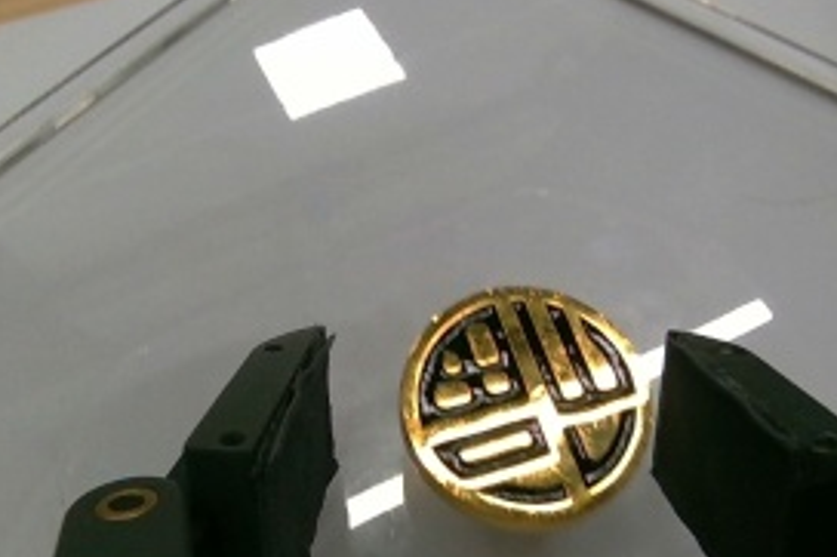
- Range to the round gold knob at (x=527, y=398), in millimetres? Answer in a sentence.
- The z-distance from the camera to the round gold knob at (x=527, y=398) is 90 mm.
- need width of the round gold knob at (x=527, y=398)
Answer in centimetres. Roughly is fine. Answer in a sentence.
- The true width of the round gold knob at (x=527, y=398) is 3 cm.
